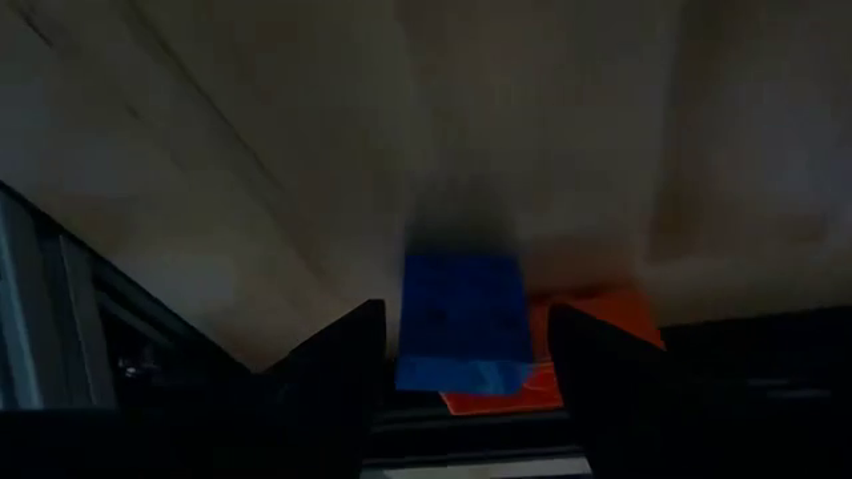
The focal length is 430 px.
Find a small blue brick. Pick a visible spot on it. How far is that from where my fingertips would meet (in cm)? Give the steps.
Where the fingertips would meet: at (472, 316), depth: about 10.9 cm
Small blue brick: at (466, 343), depth: about 10.3 cm
Ahead = object depth - fingertip depth = 10.3 - 10.9 = -0.6 cm
Right of the fingertips: about -0.2 cm
Down from the fingertips: about 0.6 cm
Straight-line distance = sqrt(ahead^2 + right^2 + down^2) = sqrt((-0.6)^2 + (-0.2)^2 + 0.6^2) = 0.9 cm
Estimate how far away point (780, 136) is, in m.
0.088
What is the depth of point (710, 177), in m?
0.097
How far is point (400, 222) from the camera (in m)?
0.111
